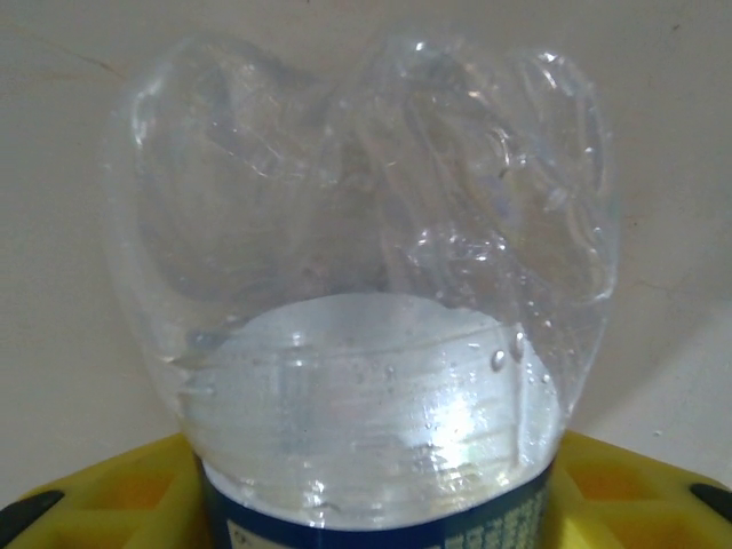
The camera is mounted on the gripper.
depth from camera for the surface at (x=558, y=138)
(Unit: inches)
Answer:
About 3.8 inches.
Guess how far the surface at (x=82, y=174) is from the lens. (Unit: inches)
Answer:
About 3.6 inches.
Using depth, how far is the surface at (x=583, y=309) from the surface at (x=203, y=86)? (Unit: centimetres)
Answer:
About 10.0 centimetres.
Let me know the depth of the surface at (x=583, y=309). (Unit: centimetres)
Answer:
About 11.1 centimetres.
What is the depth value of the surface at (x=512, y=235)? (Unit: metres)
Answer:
About 0.103 metres.
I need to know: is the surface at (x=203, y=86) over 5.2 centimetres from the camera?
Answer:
Yes.
